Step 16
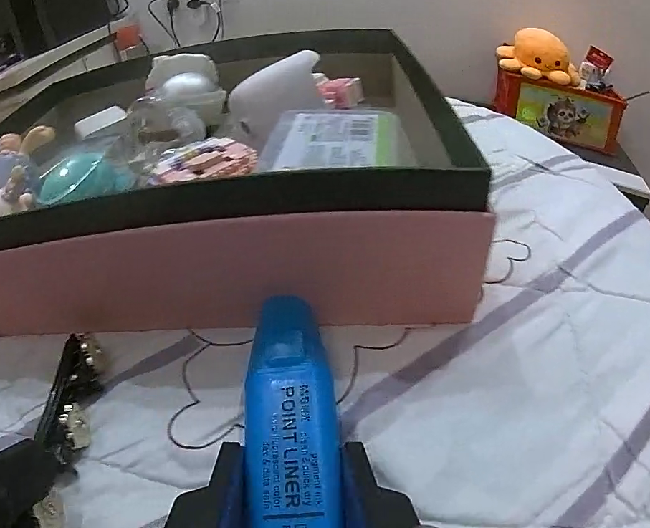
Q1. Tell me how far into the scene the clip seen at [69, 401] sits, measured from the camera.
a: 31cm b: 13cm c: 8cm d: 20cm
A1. b: 13cm

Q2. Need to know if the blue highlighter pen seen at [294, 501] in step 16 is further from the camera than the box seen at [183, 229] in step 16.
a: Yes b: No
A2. b: No

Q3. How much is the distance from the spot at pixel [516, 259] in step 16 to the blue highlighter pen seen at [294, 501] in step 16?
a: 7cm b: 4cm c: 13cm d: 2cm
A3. c: 13cm

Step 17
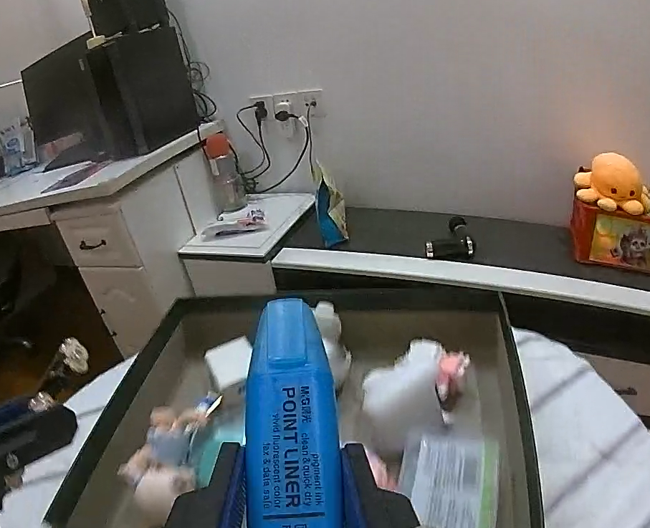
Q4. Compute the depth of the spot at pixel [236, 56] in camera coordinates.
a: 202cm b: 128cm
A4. b: 128cm

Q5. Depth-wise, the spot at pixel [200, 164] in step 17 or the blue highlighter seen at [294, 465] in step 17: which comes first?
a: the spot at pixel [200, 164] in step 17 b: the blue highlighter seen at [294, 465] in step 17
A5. b: the blue highlighter seen at [294, 465] in step 17

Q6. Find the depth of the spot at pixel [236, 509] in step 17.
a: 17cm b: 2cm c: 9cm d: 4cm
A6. c: 9cm

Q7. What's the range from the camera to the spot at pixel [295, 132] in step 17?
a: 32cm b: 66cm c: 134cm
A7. c: 134cm

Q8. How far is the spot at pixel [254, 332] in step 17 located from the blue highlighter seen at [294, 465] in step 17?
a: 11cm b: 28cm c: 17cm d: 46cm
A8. b: 28cm

